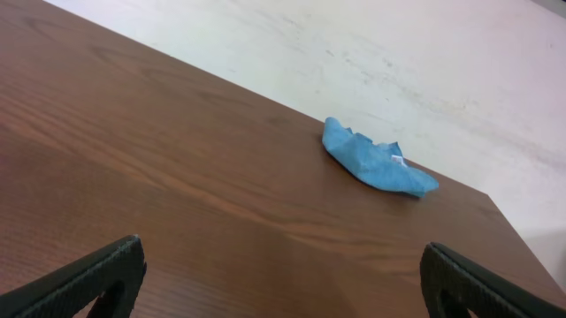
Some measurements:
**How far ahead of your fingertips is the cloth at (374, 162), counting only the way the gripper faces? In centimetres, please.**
35.9 cm.

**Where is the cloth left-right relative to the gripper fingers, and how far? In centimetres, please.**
15.3 cm right.

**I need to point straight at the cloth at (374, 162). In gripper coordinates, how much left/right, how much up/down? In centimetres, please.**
15.3 cm right / 13.3 cm down.

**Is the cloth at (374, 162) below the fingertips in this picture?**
No.

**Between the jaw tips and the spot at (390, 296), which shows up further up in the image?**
The jaw tips.

